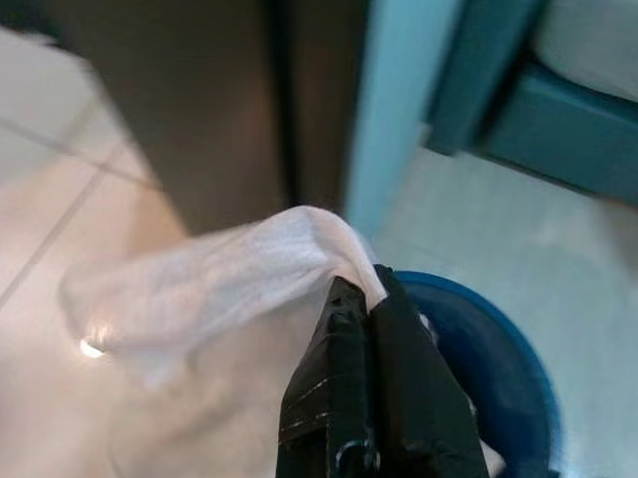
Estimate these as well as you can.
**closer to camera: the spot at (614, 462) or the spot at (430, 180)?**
the spot at (614, 462)

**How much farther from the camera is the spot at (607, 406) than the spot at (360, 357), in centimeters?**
68.4 cm

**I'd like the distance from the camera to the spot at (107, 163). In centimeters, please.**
98.6 cm

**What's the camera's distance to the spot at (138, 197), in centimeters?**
95.3 cm

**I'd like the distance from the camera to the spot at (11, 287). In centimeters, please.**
86.4 cm

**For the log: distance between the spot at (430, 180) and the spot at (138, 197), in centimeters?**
60.0 cm

